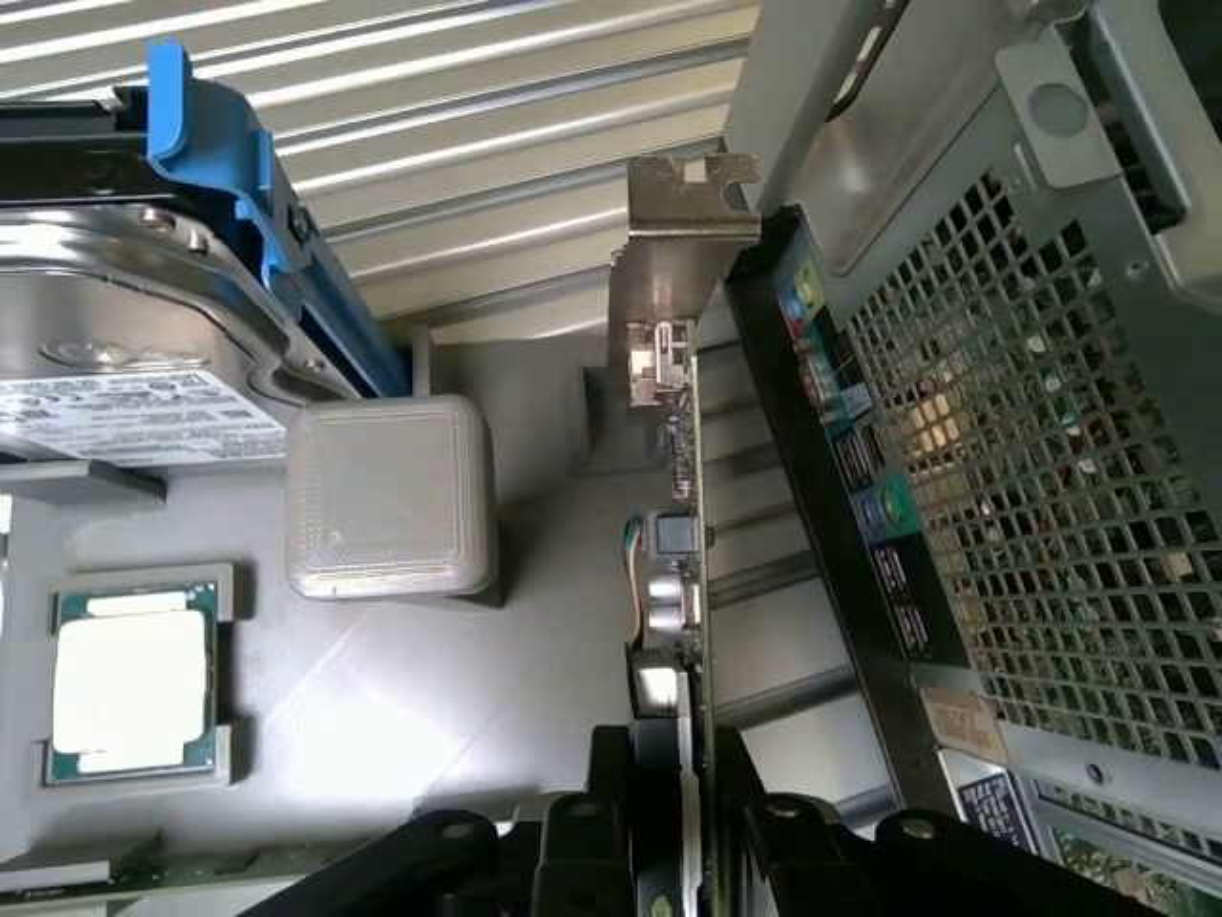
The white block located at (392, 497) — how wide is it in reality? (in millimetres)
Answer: 29 mm.
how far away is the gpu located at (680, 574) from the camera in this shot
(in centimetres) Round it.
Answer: 14 cm.
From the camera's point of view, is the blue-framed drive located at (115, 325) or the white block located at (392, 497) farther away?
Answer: The blue-framed drive.
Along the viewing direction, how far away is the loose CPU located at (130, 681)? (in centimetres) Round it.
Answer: 22 cm.
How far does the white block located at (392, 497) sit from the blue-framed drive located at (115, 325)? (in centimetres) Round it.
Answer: 7 cm.
